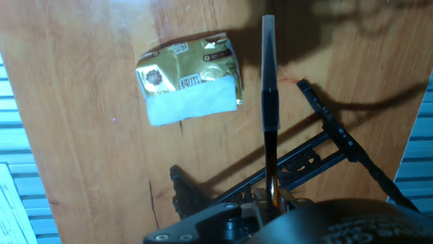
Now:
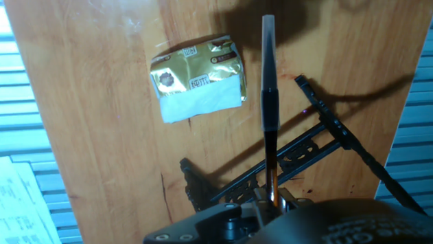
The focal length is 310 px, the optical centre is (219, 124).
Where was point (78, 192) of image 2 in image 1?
[59, 197]
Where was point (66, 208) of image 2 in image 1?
[46, 215]
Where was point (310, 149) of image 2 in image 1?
[311, 160]
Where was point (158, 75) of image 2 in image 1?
[144, 73]
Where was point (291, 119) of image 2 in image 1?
[292, 127]
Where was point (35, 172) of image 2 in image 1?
[13, 174]
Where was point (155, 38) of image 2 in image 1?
[144, 33]
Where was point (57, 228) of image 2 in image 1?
[37, 236]
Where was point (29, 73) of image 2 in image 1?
[7, 66]
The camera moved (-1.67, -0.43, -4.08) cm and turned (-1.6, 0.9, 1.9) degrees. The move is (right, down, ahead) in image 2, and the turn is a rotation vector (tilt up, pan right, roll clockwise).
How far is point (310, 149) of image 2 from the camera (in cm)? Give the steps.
In image 1: (311, 160)
Lens distortion: small
With the camera's turn undone = (311, 160) rotated by (1.6, -0.9, -1.9) degrees = (306, 148)
Shift in x = 306 - 310 = -4 px, too small to triangulate
Depth by eye ≈ 45.1 cm
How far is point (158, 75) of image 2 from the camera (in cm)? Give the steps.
In image 1: (144, 73)
Lens distortion: small
With the camera's turn undone = (144, 73) rotated by (1.6, -0.9, -1.9) degrees = (137, 66)
Shift in x = 137 - 158 = -21 px
Pixels from centre = 137 - 219 = -82 px
Depth = (focal length · move right - pixels from centre · move ahead) / shift = (310 · (-1.67) - (-82) · (-4.08)) / (-21) = (-517.7 - 334.56) / (-21) = -852.26 / (-21) = 40.6 cm
